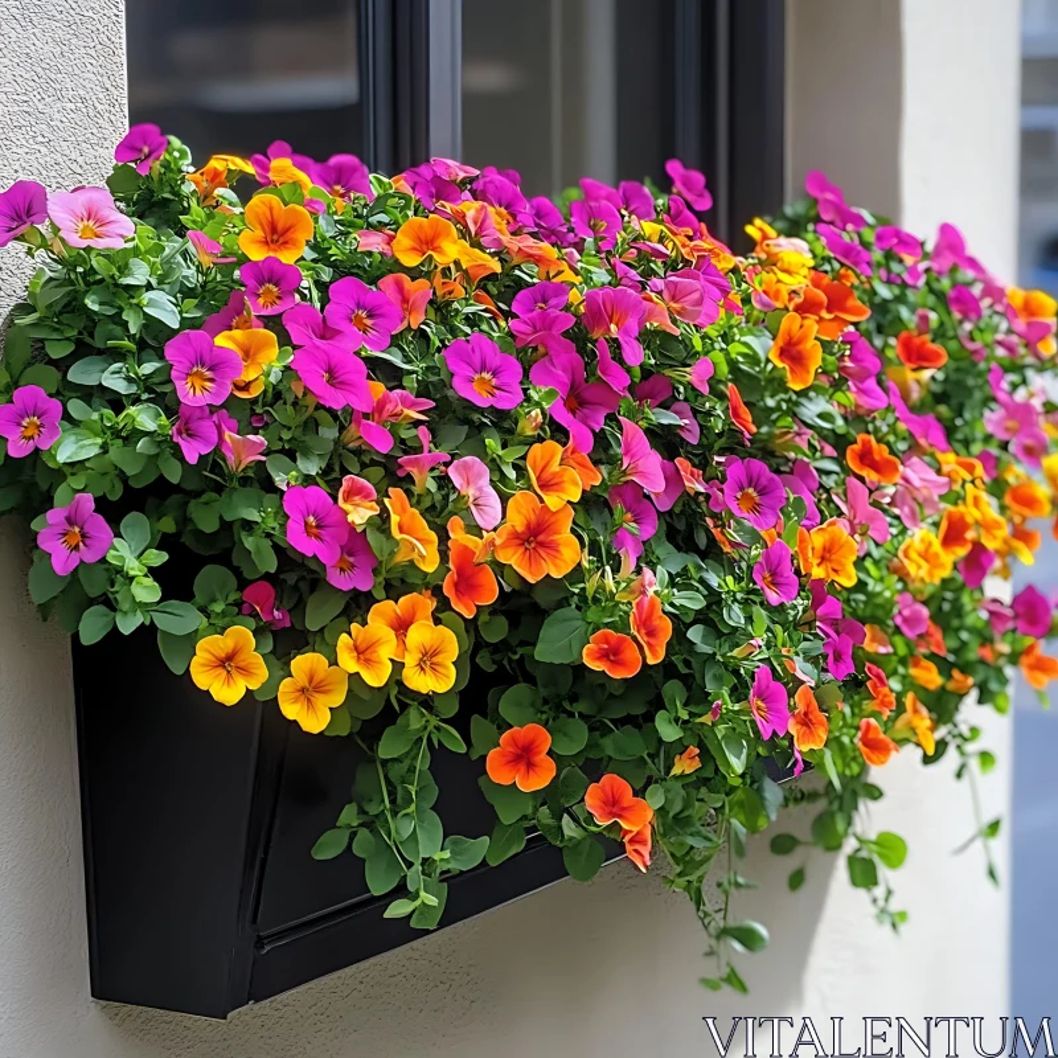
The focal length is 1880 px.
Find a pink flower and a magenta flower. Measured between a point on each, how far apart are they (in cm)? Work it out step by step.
Pink flower: at (89, 218), depth ≈ 95.1 cm
Magenta flower: at (574, 397), depth ≈ 104.8 cm
Offset in the image plane ≈ 26.1 cm
Depth offset = 104.8 - 95.1 = 9.7 cm
Total distance = √(offset in the image plane² + depth offset²) = √(26.1² + 9.7²) = 27.8 cm
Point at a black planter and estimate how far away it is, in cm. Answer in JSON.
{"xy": [237, 841], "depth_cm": 97.0}
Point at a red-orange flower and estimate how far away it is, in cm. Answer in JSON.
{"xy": [523, 759], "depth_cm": 98.8}
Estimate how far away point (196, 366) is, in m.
0.934
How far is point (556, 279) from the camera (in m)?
1.087
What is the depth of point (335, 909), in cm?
102.6
